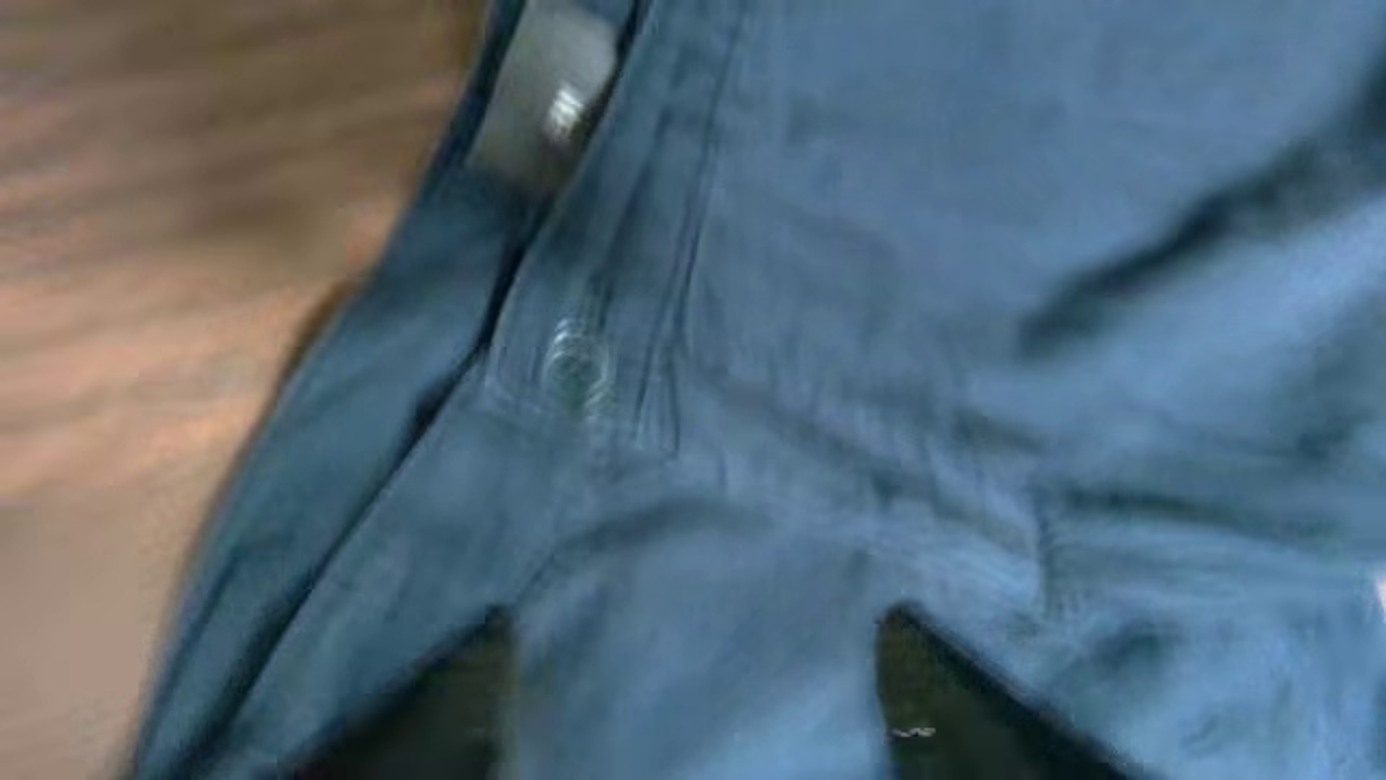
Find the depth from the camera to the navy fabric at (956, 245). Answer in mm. 196
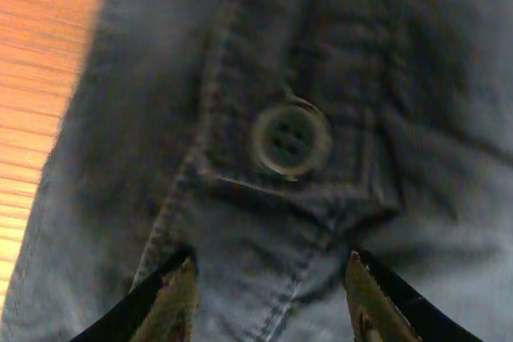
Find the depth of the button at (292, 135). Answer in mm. 95
